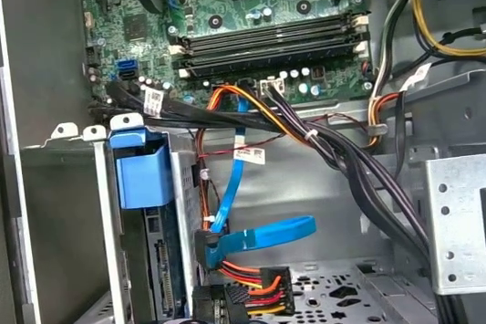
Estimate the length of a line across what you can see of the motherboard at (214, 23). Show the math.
Actual size ≈ 24.1 cm
Edge pixels: (84, 23), (367, 23)
Size in pixels = 367 − 84 = 283 px
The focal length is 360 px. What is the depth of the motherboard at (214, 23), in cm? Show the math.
Depth = focal length × actual size ÷ size in pixels = 360 × 24.1 ÷ 283 = 30.7 cm
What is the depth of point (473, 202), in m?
0.157
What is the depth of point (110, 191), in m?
0.192
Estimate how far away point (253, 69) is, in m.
0.305
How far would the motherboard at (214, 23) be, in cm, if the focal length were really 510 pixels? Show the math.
Depth = focal length × actual size ÷ size in pixels = 510 × 24.1 ÷ 283 = 43.4 cm
